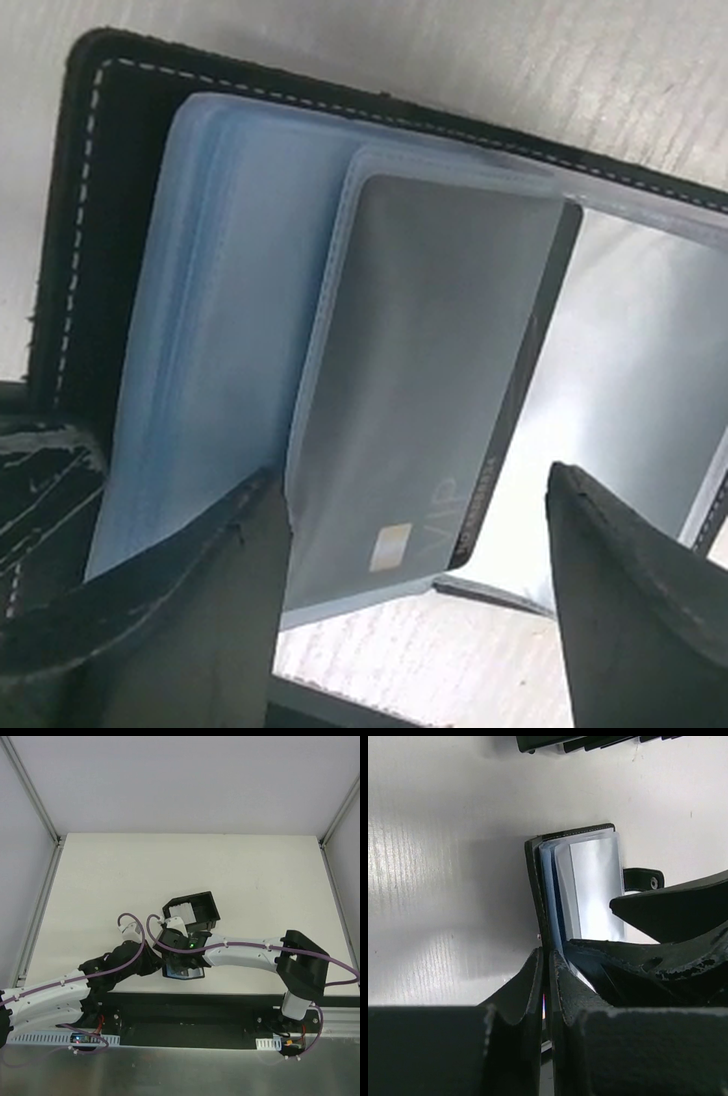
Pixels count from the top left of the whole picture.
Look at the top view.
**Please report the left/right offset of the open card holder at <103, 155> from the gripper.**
3.9 cm left.

